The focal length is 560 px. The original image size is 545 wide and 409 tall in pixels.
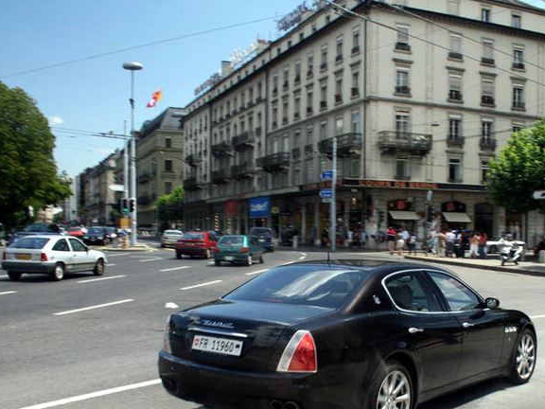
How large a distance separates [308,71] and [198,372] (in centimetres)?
5045

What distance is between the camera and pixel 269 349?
393 centimetres

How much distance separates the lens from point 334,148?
4005 centimetres

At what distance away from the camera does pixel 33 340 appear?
8.07 meters

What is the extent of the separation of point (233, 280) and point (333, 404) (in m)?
14.1

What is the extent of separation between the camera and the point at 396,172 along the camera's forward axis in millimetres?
44576

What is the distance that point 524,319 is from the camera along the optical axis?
614 cm

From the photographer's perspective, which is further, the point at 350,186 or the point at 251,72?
the point at 251,72

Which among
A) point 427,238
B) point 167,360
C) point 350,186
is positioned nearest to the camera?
point 167,360

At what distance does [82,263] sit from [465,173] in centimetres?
3684

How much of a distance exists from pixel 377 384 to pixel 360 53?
43514mm

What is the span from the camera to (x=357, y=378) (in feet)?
13.1

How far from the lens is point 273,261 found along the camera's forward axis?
2822 cm

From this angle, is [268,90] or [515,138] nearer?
[515,138]

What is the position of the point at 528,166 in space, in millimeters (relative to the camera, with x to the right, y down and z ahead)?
(15540, -2327, 33754)

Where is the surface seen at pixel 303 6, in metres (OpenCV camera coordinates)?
(3.09, -19.87, 55.78)

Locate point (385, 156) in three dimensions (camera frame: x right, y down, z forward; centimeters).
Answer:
(901, -381, 4430)

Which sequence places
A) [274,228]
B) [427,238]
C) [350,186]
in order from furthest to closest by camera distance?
[274,228]
[350,186]
[427,238]

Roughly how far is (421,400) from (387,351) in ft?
2.28

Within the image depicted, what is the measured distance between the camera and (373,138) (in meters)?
43.9

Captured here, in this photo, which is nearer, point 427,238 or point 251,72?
point 427,238

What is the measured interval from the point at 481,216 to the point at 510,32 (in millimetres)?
16048

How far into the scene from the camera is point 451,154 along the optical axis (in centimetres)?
4660
